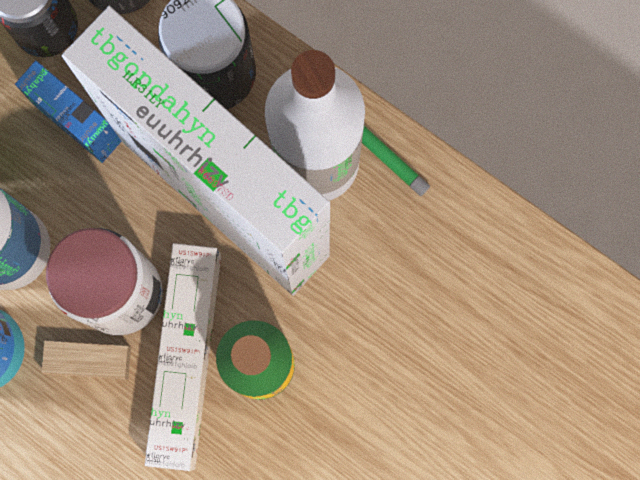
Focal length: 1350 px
Question: 2.8 in wide hole, the box @ (x=183, y=357) pass or not
Return a boolean.
Answer: True

Question: ok so the bottle @ (x=317, y=122) and the box @ (x=183, y=357), which one is further away from the camera in this shot
Answer: box

Question: What is the longest dimension of the box @ (x=183, y=357)? [inches] A rough figure will do. Just the number.
Answer: 7

Question: I'm wondering how far the box @ (x=183, y=357) is from the bottle @ (x=317, y=122). [inches] A rough figure will do. Just the number.
Answer: 11

